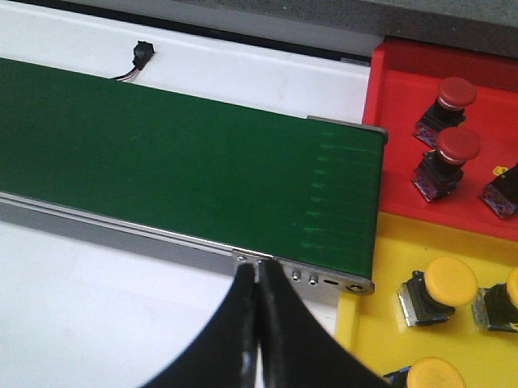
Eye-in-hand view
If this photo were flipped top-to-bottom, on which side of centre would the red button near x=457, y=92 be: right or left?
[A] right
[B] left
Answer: [A] right
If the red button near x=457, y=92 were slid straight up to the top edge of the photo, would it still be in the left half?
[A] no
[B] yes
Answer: [A] no
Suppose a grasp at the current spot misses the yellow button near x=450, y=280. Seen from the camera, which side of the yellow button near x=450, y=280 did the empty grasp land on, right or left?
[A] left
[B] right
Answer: [A] left
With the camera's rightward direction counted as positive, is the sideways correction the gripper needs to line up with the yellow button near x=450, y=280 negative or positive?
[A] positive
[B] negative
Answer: [A] positive
